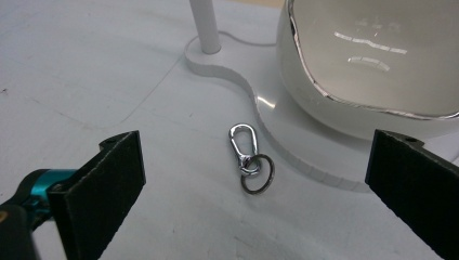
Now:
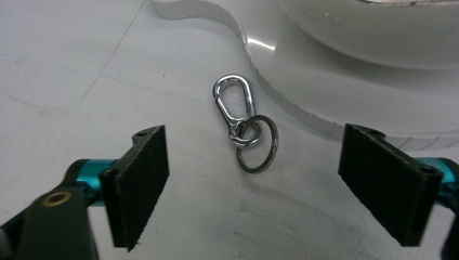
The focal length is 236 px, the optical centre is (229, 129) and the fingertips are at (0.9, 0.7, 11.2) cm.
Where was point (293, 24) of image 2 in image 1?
[291, 98]
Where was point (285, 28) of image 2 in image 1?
[285, 98]
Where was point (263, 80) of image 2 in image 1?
[266, 131]
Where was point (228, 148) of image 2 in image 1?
[235, 175]
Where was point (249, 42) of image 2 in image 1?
[259, 103]
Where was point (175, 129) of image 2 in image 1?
[196, 156]
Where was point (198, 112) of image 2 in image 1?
[215, 146]
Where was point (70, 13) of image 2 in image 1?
[119, 55]
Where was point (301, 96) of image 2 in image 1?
[292, 146]
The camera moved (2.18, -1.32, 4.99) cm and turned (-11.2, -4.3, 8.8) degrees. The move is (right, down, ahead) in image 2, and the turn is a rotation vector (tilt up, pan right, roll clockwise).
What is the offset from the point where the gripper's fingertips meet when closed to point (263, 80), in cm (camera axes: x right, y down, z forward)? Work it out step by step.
Match in image 1: (266, 131)
Lens distortion: small
Corrected for the turn = (266, 131) rotated by (11.2, 4.3, -8.8) degrees = (282, 77)
Shift in x = 282 - 263 = 19 px
Pixels from centre = 282 - 229 = 53 px
Depth = (focal length * move right - pixels from centre * move ahead) / shift = (236 * 2.18 - 53 * 4.99) / 19 = (514.48 - 264.47) / 19 = 250.01 / 19 = 13.2 cm
Right of the camera = (x - centre x) * depth / focal length = (263 - 229) * 13.2 / 236 = 1.9 cm
Down from the camera = (y - centre y) * depth / focal length = (80 - 129) * 13.2 / 236 = -2.7 cm
From the fingertips = (right, down, depth) - fingertips = (1.9, -2.7, 13.2) - (0.9, 0.7, 11.2) = (1.0, -3.4, 2.0) cm
Would the fingertips close on that exact spot? no
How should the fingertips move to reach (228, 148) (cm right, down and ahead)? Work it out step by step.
Match in image 1: (235, 175)
Lens distortion: small
Corrected for the turn = (235, 175) rotated by (11.2, 4.3, -8.8) degrees = (256, 126)
Shift in x = 256 - 228 = 28 px
Pixels from centre = 256 - 229 = 27 px
Depth = (focal length * move right - pixels from centre * move ahead) / shift = (236 * 2.18 - 27 * 4.99) / 28 = (514.48 - 134.73) / 28 = 379.75 / 28 = 13.6 cm
Right of the camera = (x - centre x) * depth / focal length = (228 - 229) * 13.6 / 236 = -0.1 cm
Down from the camera = (y - centre y) * depth / focal length = (148 - 129) * 13.6 / 236 = 1.1 cm
From the fingertips = (right, down, depth) - fingertips = (-0.1, 1.1, 13.6) - (0.9, 0.7, 11.2) = (-1.0, 0.4, 2.4) cm
Would the fingertips close on that exact spot? no
